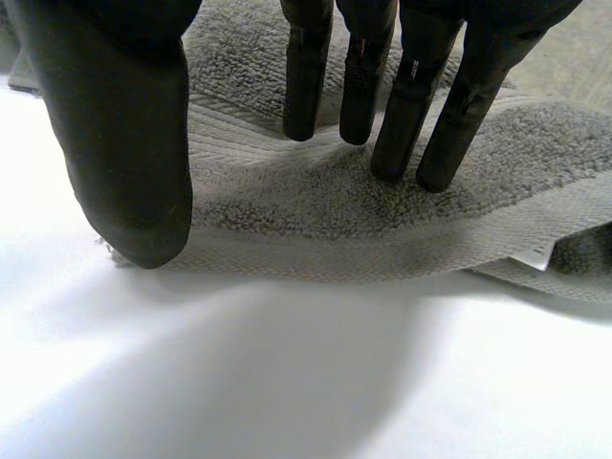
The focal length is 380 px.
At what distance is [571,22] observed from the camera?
0.55 metres

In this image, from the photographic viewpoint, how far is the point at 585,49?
542mm

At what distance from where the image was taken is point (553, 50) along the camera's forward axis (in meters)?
0.57

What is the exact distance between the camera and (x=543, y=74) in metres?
0.58
